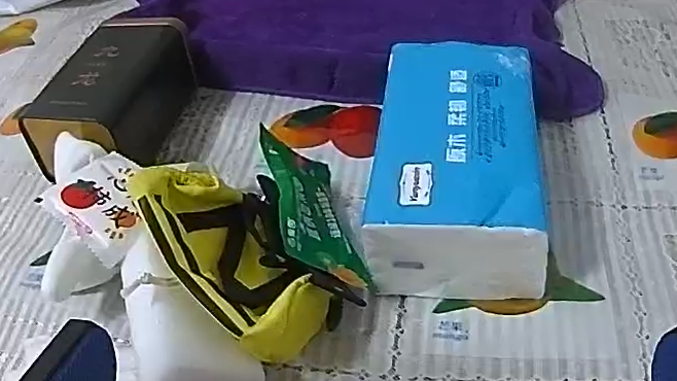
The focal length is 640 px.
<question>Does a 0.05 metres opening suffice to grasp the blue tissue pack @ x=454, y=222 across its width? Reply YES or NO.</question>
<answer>NO</answer>
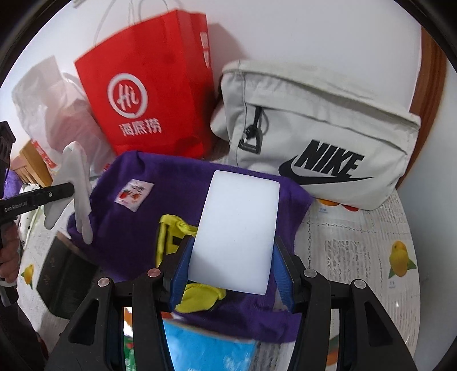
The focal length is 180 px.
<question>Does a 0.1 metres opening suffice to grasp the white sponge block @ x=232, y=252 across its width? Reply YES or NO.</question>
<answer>YES</answer>
